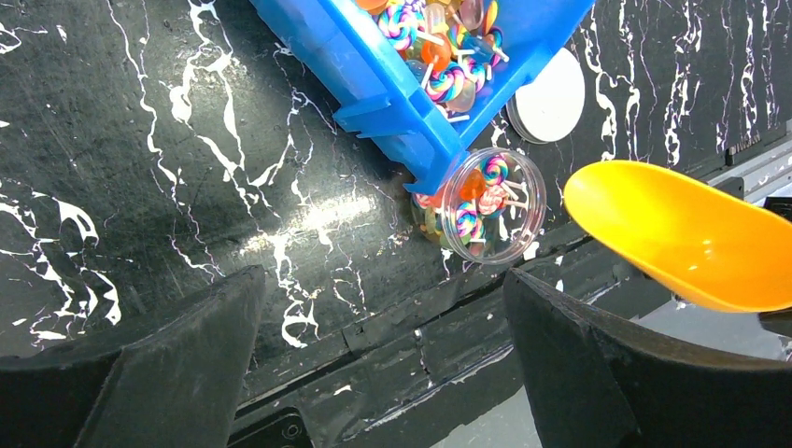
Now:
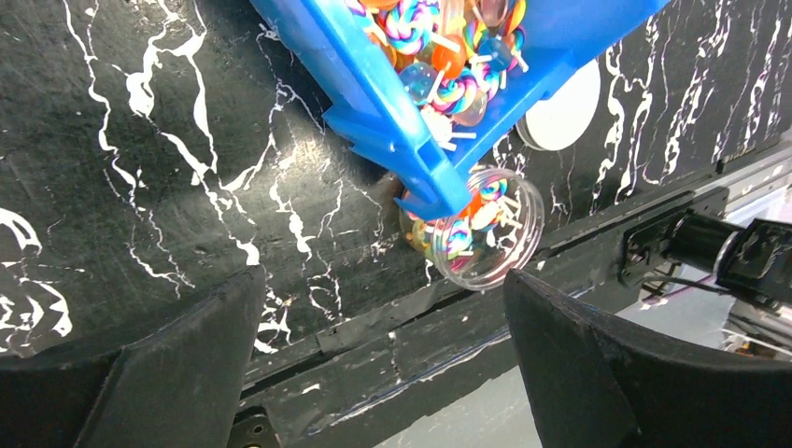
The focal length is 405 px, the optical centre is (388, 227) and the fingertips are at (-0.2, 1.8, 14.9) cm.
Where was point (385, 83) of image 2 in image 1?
[377, 40]
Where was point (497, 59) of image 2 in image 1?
[479, 52]
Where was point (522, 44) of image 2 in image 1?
[501, 42]
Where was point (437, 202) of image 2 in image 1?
[434, 153]
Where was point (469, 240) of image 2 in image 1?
[479, 225]
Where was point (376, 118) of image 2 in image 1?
[376, 94]
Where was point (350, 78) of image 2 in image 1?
[351, 52]
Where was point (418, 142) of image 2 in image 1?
[409, 90]
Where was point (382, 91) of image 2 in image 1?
[375, 45]
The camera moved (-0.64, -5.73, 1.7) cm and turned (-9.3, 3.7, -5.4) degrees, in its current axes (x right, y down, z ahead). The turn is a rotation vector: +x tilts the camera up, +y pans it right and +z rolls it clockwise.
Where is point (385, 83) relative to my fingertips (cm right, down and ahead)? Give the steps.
Same point in image 1: (377, 40)
Lens distortion: small
Without the rotation = (377, 40) rotated by (9.3, -3.7, 5.4) degrees = (371, -49)
Disparity in y = -49 − 83 = -132 px
Pixels from centre = -49 − 227 = -276 px
Depth = (focal length × move down − pixels from centre × move ahead) / disparity = (405 × (-5.73) − (-276) × 1.7) / (-132) = (-2320.65 − (-469.2)) / (-132) = -1851.45 / (-132) = 14.0 cm
Right of the camera = (x − centre x) × depth / focal length = (385 − 388) × 14.0 / 405 = -0.1 cm
Down from the camera = (y − centre y) × depth / focal length = (83 − 227) × 14.0 / 405 = -5.0 cm
From the fingertips = (right, down, depth) − fingertips = (-0.1, -5.0, 14.0) − (-0.2, 1.8, 14.9) = (0.1, -6.8, -0.9) cm
Would the fingertips close on that exact spot? no
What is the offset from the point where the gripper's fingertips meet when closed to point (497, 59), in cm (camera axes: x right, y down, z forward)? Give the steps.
Same point in image 1: (479, 52)
Lens distortion: small
Without the rotation = (479, 52) rotated by (9.3, -3.7, 5.4) degrees = (479, -20)
Disparity in y = -20 − 59 = -79 px
Pixels from centre = -20 − 227 = -247 px
Depth = (focal length × move down − pixels from centre × move ahead) / disparity = (405 × (-5.73) − (-247) × 1.7) / (-79) = (-2320.65 − (-419.9)) / (-79) = -1900.75 / (-79) = 24.1 cm
Right of the camera = (x − centre x) × depth / focal length = (497 − 388) × 24.1 / 405 = 6.5 cm
Down from the camera = (y − centre y) × depth / focal length = (59 − 227) × 24.1 / 405 = -10.0 cm
From the fingertips = (right, down, depth) − fingertips = (6.5, -10.0, 24.1) − (-0.2, 1.8, 14.9) = (6.7, -11.8, 9.2) cm
Would the fingertips close on that exact spot? no
